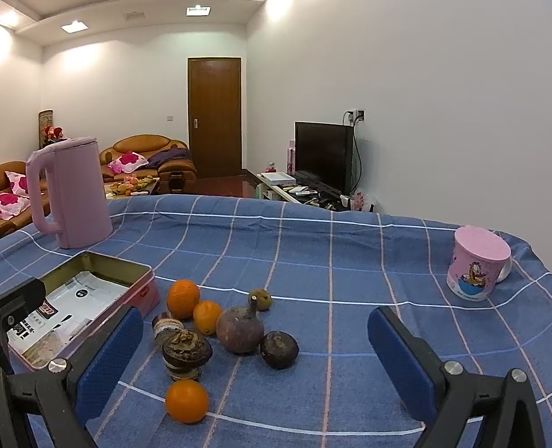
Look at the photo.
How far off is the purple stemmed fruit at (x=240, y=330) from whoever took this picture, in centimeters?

Approximately 24.1 centimeters.

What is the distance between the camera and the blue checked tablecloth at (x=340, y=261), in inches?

Its depth is about 17.2 inches.

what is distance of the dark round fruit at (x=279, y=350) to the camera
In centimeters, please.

It's about 23.8 centimeters away.

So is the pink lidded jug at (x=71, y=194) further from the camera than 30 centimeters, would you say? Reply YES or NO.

YES

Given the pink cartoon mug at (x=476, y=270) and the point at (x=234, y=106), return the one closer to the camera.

Going with the pink cartoon mug at (x=476, y=270).

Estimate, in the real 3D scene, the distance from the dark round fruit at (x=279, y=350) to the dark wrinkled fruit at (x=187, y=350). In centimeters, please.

approx 8.8 centimeters

